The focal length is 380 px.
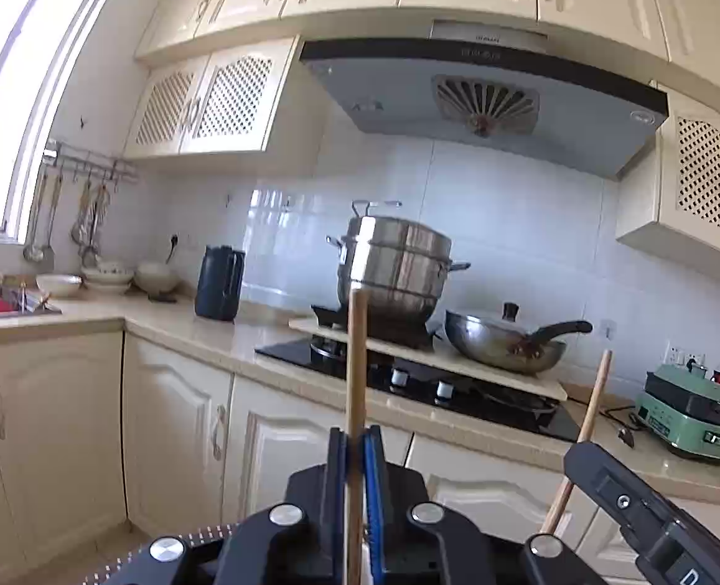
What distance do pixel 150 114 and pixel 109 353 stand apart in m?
1.01

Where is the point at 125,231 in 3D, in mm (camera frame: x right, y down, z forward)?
(-1009, -297, 1429)

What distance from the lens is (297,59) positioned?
43.30 inches

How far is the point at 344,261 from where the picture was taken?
97.0cm

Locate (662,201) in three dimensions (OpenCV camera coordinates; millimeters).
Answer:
(763, -261, 731)

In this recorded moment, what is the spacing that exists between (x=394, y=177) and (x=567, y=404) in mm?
932

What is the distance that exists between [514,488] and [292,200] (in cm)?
123.0

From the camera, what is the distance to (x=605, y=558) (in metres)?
0.53

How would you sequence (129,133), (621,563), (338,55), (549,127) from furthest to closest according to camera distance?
(129,133) > (549,127) > (338,55) > (621,563)

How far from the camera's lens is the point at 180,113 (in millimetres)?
1233

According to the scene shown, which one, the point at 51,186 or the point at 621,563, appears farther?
the point at 51,186

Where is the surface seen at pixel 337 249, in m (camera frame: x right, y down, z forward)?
(-0.080, -0.155, 1.382)

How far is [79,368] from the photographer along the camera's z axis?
78.6cm

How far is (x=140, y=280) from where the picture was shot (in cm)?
136.0

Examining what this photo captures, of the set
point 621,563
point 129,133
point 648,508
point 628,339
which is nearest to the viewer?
point 648,508

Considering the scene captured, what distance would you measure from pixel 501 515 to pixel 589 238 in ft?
3.00

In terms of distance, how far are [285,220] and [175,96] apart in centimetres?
70.4

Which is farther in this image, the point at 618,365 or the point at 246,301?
the point at 246,301

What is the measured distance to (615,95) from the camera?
61.5 centimetres

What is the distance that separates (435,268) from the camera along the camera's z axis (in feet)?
3.06

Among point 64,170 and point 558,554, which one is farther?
point 64,170

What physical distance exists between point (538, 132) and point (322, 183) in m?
0.79

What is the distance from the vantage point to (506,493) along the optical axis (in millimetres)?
613
